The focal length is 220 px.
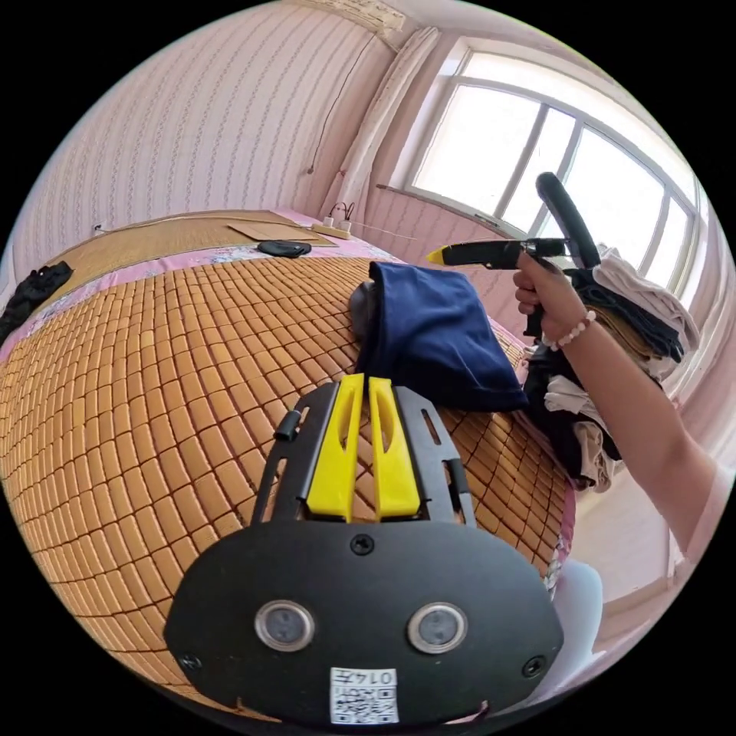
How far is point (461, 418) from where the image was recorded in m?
0.299

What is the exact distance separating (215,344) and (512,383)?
436 mm

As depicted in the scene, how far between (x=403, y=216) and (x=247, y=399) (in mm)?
1669

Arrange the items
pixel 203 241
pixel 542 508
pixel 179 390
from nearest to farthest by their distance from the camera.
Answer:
pixel 179 390 → pixel 542 508 → pixel 203 241

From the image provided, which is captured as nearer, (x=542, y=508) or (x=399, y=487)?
(x=399, y=487)

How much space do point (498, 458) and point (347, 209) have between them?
1.814m

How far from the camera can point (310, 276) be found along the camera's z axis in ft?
1.608

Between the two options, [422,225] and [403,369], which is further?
[422,225]

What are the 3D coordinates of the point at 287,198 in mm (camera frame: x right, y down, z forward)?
(-633, -1355, 1252)

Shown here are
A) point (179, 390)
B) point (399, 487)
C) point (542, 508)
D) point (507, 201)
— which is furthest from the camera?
point (507, 201)

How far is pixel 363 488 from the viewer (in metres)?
0.189

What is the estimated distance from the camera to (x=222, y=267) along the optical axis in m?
0.410

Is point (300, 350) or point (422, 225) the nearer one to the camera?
point (300, 350)

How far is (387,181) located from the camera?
4.144ft

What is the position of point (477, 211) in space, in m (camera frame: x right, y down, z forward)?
(0.723, -1.101, 1.103)

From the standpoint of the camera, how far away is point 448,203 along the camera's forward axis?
1.194 m

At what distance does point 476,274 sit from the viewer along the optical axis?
118.1 cm

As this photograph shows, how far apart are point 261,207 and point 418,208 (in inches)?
44.75

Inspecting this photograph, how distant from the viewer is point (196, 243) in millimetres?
487

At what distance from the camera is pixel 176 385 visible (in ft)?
0.624

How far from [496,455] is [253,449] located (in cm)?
31.2

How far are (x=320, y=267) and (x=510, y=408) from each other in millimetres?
579

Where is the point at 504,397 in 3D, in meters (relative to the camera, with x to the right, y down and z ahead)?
(0.201, 0.034, 0.288)
